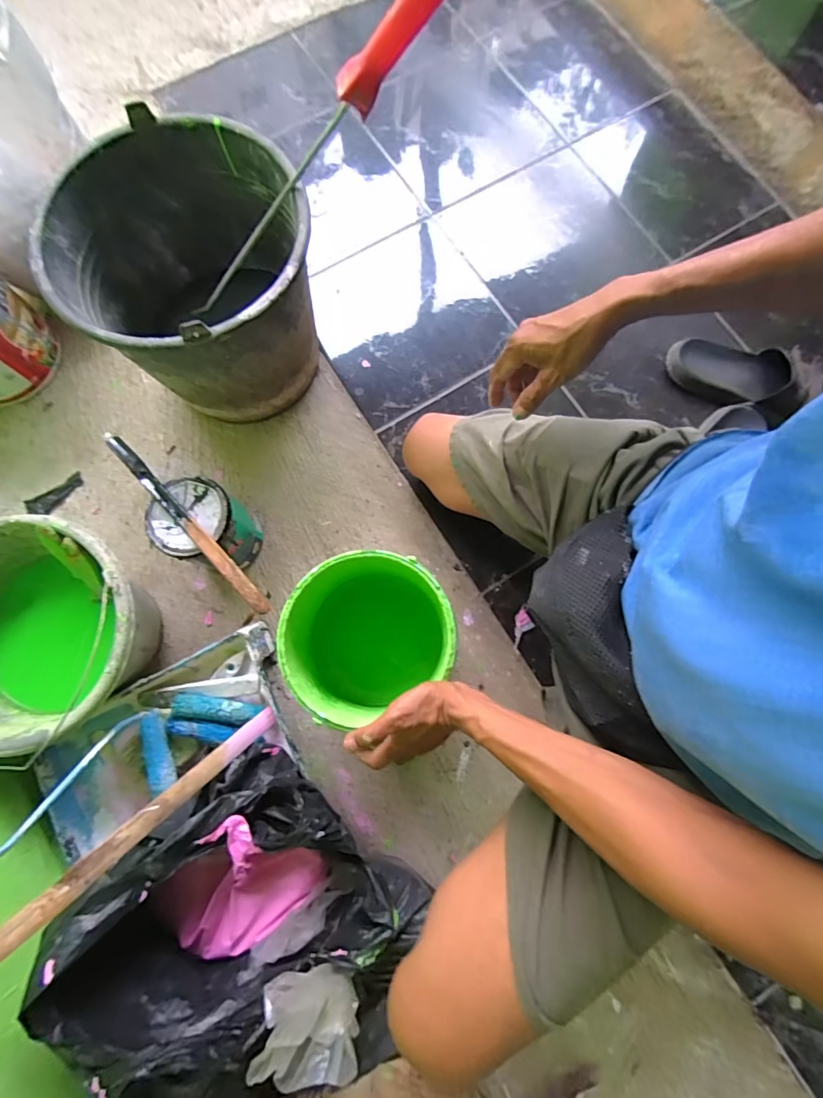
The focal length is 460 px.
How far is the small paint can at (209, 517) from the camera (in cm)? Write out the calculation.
Edge pixels: (145, 528), (261, 528)
Physical span ≈ 15.8 cm
Span in pixels = 261 - 145 = 116 px
Depth = focal length × physical span / span in pixels = 460 × 15.8 / 116 = 62.7 cm
